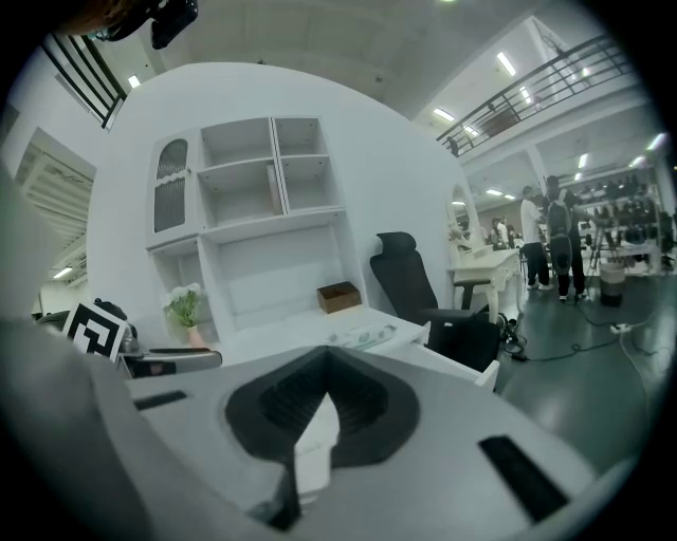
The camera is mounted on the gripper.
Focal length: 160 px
**Question:** Camera-wise, the point at <258, 332> or the point at <344, 235>, which is closer?
Options: the point at <344, 235> | the point at <258, 332>
**Answer:** the point at <258, 332>

**Question:** What is the depth value of the point at <410, 221>?
Options: 92.6 inches | 22.4 inches | 45.6 inches | 11.1 inches
**Answer:** 45.6 inches

**Question:** Check whether the distance from the camera to the point at <225, 323> is below 10 inches.
Options: Yes | No
**Answer:** No

**Question:** How far into the scene is the point at <248, 192>, counting from the camera?
Options: 57.9 inches | 104.2 inches | 32.1 inches | 17.9 inches
**Answer:** 32.1 inches

**Question:** Which is closer to the camera if you compare the point at <351, 317> and the point at <438, 162>?
Options: the point at <438, 162> | the point at <351, 317>
**Answer:** the point at <351, 317>

